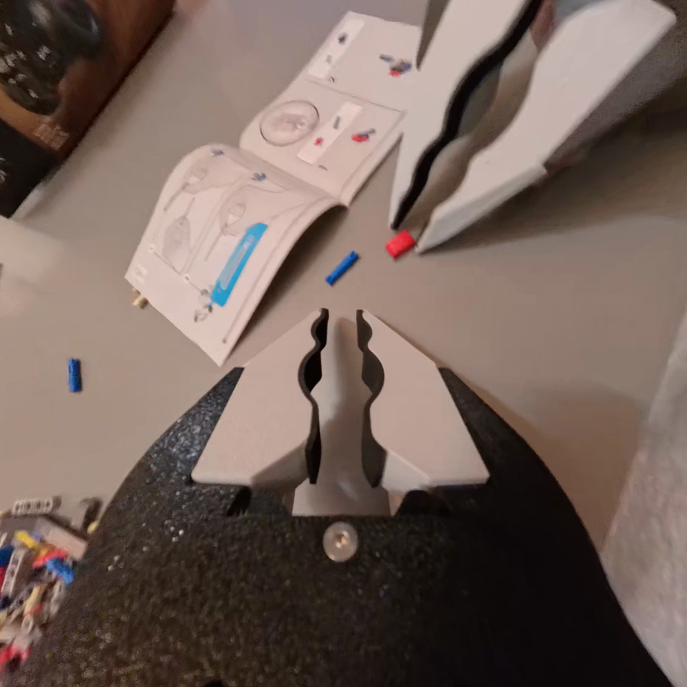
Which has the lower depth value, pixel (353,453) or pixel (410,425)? pixel (410,425)
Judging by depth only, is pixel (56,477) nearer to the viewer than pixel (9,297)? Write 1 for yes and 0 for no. 1
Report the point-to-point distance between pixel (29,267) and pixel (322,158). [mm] 256 mm
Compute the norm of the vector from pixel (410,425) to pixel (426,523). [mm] 26 mm
